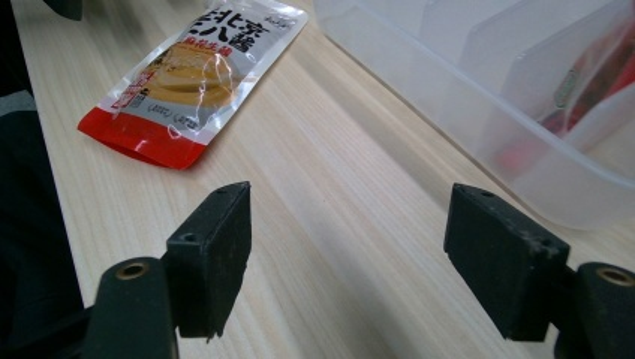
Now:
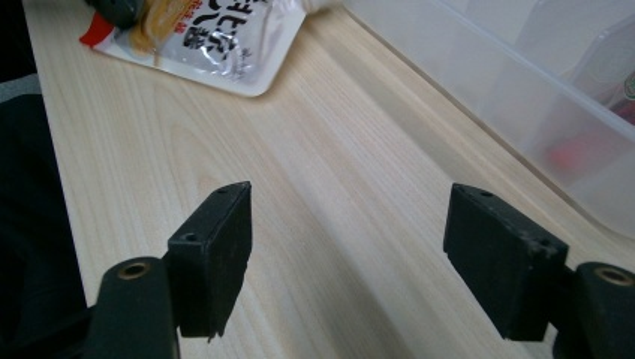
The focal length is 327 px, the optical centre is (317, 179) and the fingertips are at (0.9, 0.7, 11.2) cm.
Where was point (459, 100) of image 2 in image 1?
[421, 112]
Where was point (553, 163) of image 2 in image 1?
[500, 165]
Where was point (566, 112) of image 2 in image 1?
[502, 121]
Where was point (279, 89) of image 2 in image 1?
[260, 103]
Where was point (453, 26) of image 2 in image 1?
[408, 47]
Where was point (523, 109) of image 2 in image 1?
[470, 118]
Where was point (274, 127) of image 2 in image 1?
[257, 138]
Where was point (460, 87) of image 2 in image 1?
[421, 100]
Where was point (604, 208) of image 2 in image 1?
[540, 202]
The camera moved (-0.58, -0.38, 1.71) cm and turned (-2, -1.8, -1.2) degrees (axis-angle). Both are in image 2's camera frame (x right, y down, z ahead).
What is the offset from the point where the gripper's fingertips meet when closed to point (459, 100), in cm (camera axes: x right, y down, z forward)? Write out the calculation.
In image 1: (421, 112)
Lens distortion: small
Corrected for the turn = (421, 112) rotated by (2, 1.8, 1.2) degrees = (435, 102)
Shift in x = 435 - 459 = -24 px
Pixels from centre = 435 - 317 = 118 px
Depth = (focal length * move right - pixels from centre * move ahead) / shift = (327 * (-0.58) - 118 * 1.71) / (-24) = (-189.66 - 201.78) / (-24) = -391.44 / (-24) = 16.3 cm
Right of the camera = (x - centre x) * depth / focal length = (459 - 317) * 16.3 / 327 = 7.1 cm
Down from the camera = (y - centre y) * depth / focal length = (100 - 179) * 16.3 / 327 = -3.9 cm
From the fingertips = (right, down, depth) - fingertips = (7.1, -3.9, 16.3) - (0.9, 0.7, 11.2) = (6.2, -4.6, 5.1) cm
Would closing now pinch that exact spot? no
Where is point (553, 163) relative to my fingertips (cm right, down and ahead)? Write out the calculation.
In image 1: (500, 165)
Lens distortion: small
Corrected for the turn = (500, 165) rotated by (2, 1.8, 1.2) degrees = (514, 157)
Shift in x = 514 - 553 = -39 px
Pixels from centre = 514 - 317 = 197 px
Depth = (focal length * move right - pixels from centre * move ahead) / shift = (327 * (-0.58) - 197 * 1.71) / (-39) = (-189.66 - 336.87) / (-39) = -526.53 / (-39) = 13.5 cm
Right of the camera ~ 9.9 cm
Down from the camera ~ -0.7 cm
From the fingertips = (right, down, depth) - fingertips = (9.9, -0.7, 13.5) - (0.9, 0.7, 11.2) = (9.0, -1.4, 2.3) cm
Would closing now pinch that exact spot? no
